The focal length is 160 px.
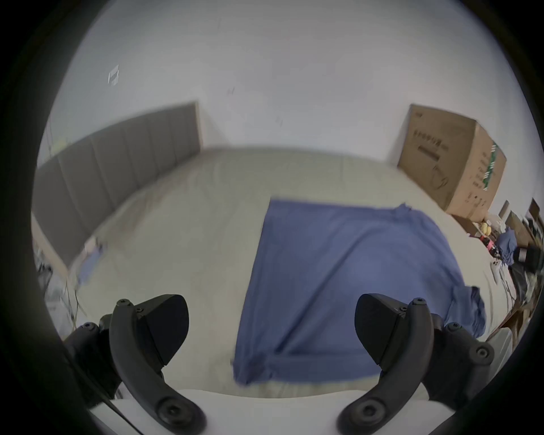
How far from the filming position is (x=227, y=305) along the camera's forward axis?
0.836 feet

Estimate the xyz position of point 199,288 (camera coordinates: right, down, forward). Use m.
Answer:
(-0.144, 0.140, 0.277)

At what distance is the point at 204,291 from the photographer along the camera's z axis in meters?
0.27

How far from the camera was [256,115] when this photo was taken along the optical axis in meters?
0.94

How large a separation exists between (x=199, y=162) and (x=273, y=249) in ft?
2.61

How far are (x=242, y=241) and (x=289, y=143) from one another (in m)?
0.89

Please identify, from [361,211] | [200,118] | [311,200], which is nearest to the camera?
[361,211]

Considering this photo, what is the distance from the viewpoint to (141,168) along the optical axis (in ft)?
1.87

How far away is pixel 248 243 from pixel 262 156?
67.0cm

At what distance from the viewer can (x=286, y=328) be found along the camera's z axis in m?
0.22

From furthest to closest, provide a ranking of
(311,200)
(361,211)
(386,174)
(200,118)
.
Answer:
(200,118), (386,174), (311,200), (361,211)

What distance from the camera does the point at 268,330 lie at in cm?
21.9

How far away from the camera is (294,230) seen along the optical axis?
403mm

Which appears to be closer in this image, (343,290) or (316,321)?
(316,321)

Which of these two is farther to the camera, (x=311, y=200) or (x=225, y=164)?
(x=225, y=164)

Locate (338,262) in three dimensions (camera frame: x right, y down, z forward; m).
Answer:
(0.143, 0.097, 0.322)

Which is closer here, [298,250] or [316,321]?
[316,321]

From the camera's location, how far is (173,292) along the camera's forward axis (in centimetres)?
26.4

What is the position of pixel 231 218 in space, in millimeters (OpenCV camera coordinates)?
(-117, 1, 446)

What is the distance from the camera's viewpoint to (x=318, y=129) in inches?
36.97

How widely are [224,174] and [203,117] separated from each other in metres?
0.67

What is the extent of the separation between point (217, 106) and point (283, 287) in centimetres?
119.2

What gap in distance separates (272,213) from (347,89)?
96.9 cm
